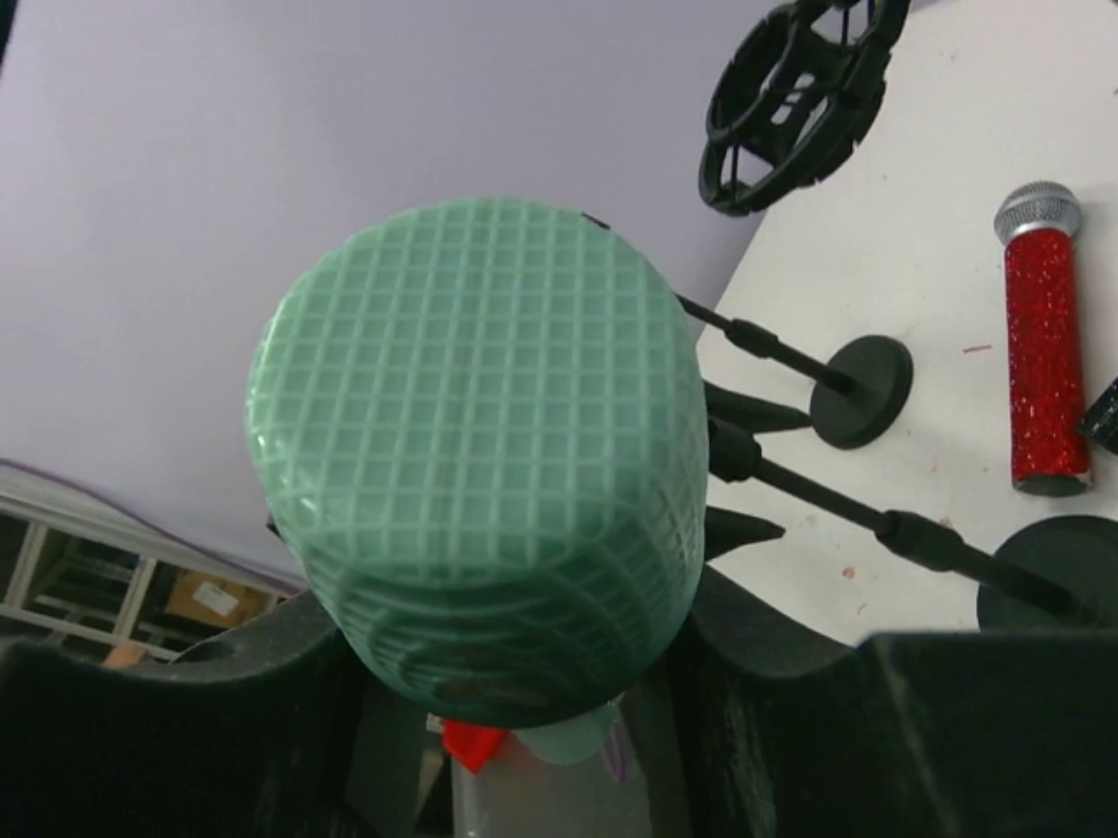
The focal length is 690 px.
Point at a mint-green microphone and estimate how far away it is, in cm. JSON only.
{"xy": [476, 418], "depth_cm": 6.4}
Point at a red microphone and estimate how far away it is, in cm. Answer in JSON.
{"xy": [1038, 217], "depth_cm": 46.9}
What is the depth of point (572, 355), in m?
0.07
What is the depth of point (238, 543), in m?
0.97
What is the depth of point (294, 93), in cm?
81.9
